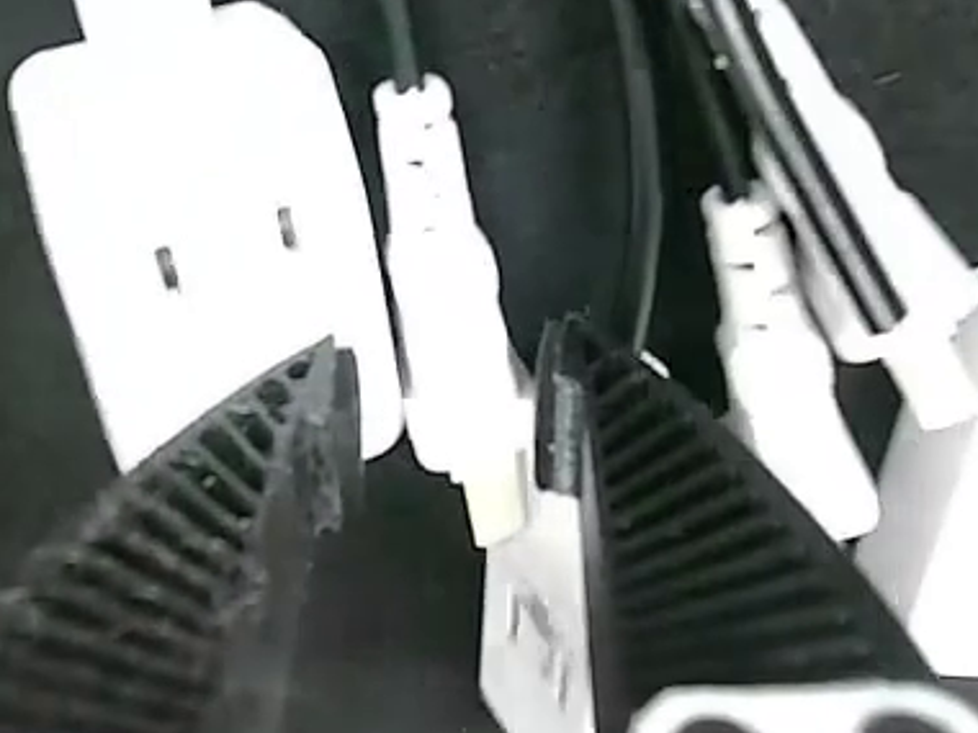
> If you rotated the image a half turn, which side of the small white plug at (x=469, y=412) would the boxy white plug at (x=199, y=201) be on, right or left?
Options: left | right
right
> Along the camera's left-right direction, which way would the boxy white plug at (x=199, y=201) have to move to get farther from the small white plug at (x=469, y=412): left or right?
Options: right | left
left
